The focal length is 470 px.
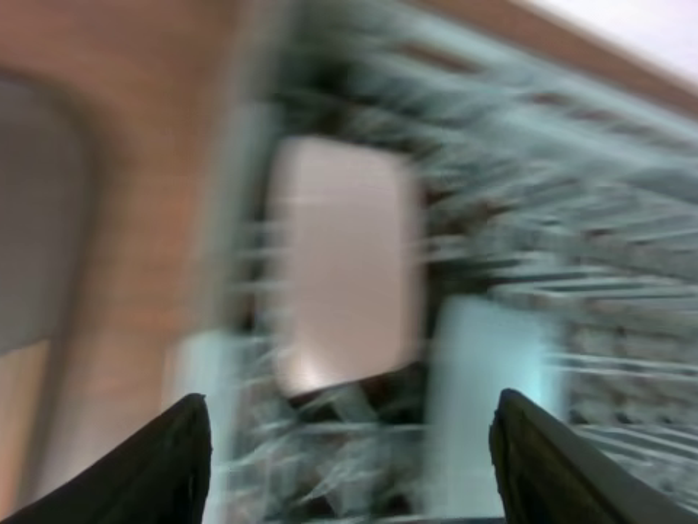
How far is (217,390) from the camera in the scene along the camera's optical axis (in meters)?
0.264

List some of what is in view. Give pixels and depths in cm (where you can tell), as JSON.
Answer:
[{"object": "light blue bowl", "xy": [486, 380], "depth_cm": 22.5}, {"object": "white bowl", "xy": [345, 262]}]

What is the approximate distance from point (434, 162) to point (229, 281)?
0.535 feet

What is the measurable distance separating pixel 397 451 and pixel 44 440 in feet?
0.654

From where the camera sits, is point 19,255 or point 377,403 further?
point 377,403

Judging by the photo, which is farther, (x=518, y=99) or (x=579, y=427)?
(x=579, y=427)

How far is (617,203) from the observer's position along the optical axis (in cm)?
38.2

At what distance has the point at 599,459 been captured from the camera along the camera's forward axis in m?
0.066

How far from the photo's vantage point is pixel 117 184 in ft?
0.841

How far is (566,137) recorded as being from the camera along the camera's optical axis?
0.332 metres

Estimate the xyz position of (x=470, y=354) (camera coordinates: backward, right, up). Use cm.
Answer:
(-23.0, 5.9, -4.5)

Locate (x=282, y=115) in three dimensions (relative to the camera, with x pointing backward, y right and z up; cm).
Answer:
(-28.6, -4.0, 8.9)

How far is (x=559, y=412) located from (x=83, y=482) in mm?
368

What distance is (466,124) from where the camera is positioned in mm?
322

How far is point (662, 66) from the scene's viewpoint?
0.472 m

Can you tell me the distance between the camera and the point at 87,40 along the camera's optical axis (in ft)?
0.848

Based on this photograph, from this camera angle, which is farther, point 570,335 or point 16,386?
point 570,335

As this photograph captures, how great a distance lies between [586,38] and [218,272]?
39.3 centimetres
